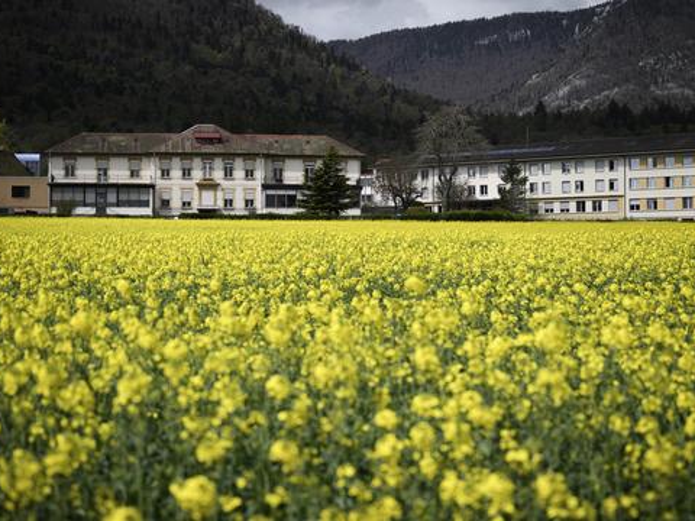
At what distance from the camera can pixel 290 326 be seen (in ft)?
19.8

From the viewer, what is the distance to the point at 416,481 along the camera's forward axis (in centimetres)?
443

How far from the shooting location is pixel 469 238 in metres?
27.9

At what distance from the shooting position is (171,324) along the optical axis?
7.51 metres

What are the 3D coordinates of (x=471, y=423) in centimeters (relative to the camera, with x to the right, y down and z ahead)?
(79, 104, 516)

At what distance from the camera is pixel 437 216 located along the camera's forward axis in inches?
2290

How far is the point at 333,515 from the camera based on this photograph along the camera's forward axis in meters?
3.86

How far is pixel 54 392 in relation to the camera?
16.5 feet

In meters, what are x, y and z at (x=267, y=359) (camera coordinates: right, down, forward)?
(-0.59, 0.73, 5.92)

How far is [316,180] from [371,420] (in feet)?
219

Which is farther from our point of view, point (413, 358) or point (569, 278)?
point (569, 278)

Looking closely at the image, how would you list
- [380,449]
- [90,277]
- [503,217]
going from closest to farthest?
[380,449], [90,277], [503,217]

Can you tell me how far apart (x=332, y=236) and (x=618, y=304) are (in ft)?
57.4

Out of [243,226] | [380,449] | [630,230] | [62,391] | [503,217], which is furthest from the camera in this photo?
[503,217]

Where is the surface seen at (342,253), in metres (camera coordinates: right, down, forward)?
(-0.11, -0.14, 17.63)

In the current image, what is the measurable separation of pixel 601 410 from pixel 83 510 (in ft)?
11.0

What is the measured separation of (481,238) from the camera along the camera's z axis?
28.1 m

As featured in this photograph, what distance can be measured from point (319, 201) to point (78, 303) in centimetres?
6230

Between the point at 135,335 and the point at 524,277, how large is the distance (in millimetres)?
7758

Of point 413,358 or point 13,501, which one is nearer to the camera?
point 13,501

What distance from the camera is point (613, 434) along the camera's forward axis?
5.15 metres

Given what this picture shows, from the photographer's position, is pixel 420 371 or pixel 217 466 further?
pixel 420 371

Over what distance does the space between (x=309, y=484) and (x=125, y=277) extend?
377 inches
